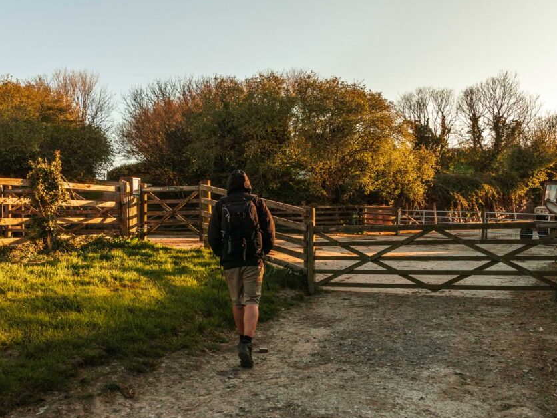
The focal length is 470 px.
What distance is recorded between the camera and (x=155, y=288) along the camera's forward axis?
7.49 m

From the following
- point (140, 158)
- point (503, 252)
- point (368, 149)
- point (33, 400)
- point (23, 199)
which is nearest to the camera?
point (33, 400)

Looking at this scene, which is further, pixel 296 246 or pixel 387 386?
pixel 296 246

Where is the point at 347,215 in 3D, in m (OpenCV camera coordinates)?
(3.66, 0.33, 24.92)

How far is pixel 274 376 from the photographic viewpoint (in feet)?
15.6

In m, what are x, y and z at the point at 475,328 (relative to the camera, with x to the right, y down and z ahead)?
(2.64, 1.60, 6.34)

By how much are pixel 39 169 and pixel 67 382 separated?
23.0 ft

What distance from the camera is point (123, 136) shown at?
3328 cm

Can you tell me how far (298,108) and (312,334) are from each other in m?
18.3

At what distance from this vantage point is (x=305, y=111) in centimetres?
2313

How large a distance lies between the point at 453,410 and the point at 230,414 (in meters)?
1.83

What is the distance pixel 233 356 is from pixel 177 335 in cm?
83

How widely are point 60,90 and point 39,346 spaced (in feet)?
125

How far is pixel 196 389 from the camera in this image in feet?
14.6

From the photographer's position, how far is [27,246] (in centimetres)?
1001

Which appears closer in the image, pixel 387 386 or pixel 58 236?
pixel 387 386

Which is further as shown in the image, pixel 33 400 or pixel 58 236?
pixel 58 236

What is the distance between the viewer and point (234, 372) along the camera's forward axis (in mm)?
4911

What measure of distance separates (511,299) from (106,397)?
21.6 feet

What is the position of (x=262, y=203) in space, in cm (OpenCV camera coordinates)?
(-18, -6, 550)

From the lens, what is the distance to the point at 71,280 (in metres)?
7.47

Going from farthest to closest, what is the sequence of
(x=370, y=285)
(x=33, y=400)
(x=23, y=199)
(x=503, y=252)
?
(x=503, y=252)
(x=23, y=199)
(x=370, y=285)
(x=33, y=400)

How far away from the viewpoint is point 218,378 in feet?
15.5
